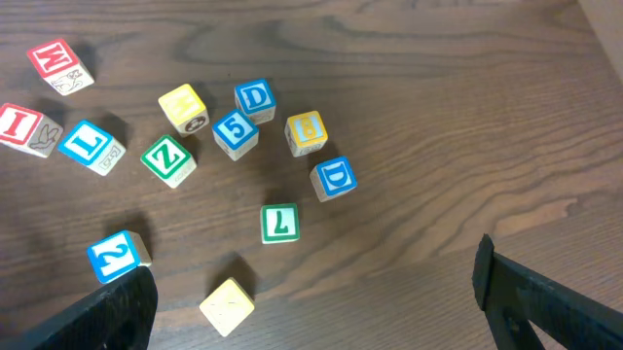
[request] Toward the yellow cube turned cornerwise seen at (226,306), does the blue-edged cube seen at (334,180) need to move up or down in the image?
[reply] down
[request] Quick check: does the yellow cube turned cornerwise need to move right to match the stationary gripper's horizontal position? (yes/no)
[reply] Yes
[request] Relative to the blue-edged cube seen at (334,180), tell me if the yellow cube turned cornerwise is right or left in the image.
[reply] left
